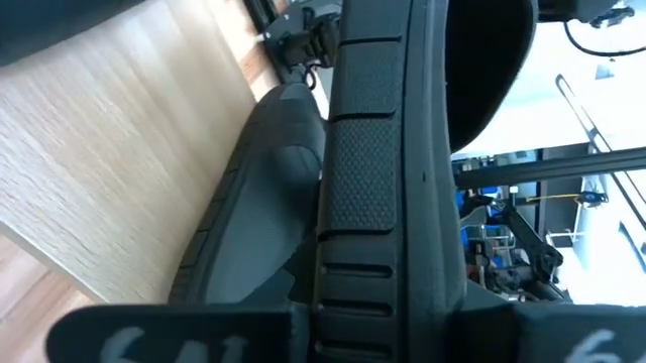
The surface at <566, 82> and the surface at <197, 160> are 494 centimetres apart.
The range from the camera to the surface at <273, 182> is 25 centimetres.
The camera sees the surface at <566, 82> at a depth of 393 centimetres.
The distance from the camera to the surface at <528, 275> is 73 centimetres.
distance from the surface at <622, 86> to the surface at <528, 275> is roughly 418 centimetres
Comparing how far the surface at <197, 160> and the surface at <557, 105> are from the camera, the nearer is the surface at <197, 160>.
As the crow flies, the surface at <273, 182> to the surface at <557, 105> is 484 centimetres.
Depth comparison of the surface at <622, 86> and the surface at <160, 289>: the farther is the surface at <622, 86>.
